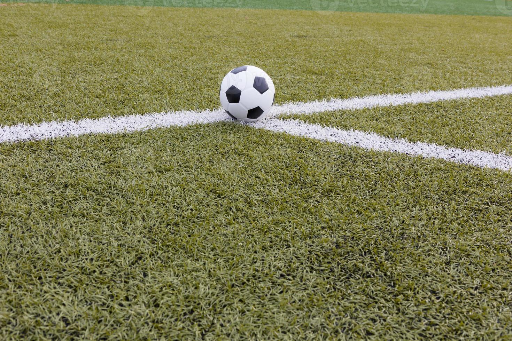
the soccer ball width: 22cm
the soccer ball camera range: 135cm
